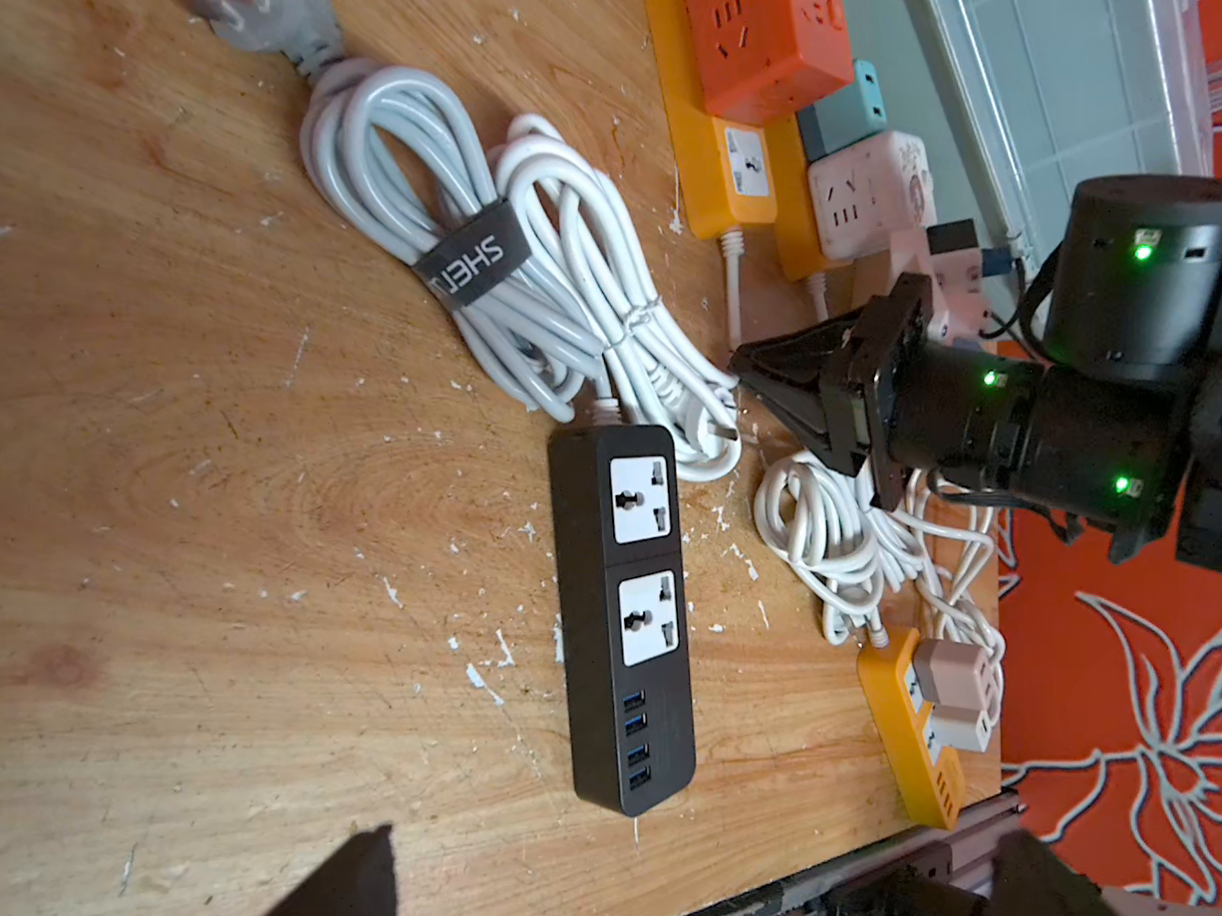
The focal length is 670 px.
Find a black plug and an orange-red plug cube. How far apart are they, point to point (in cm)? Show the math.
Black plug: at (610, 465), depth ≈ 28.5 cm
Orange-red plug cube: at (763, 9), depth ≈ 32.0 cm
Gap across the image ≈ 21.6 cm
Depth gap = 32.0 − 28.5 = 3.5 cm
Straight-line distance = √(gap across the image² + depth gap²) = √(21.6² + 3.5²) = 21.9 cm
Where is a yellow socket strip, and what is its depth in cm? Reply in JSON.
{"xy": [929, 777], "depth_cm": 49.2}
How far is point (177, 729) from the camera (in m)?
0.194
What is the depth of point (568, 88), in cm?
31.6
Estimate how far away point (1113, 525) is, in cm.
26.9
